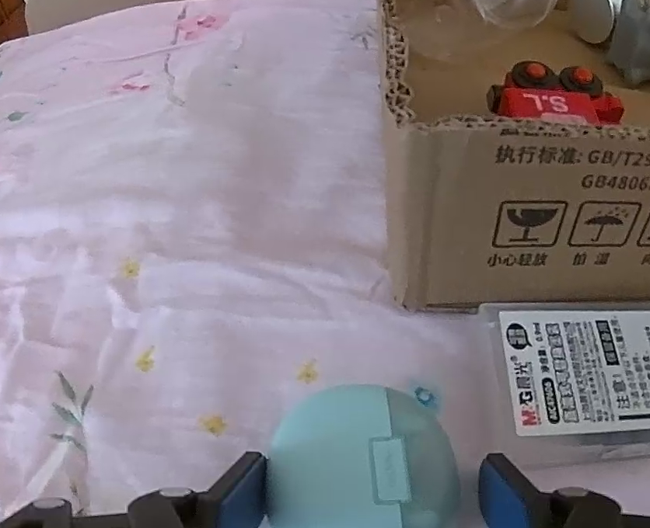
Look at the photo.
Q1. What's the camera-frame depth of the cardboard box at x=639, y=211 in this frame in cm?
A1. 15.1

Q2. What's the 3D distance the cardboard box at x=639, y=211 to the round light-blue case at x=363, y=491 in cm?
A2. 11.1

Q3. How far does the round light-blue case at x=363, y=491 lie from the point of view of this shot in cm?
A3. 12.6

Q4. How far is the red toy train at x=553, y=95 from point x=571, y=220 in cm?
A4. 7.0

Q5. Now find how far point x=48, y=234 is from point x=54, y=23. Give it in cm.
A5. 27.7

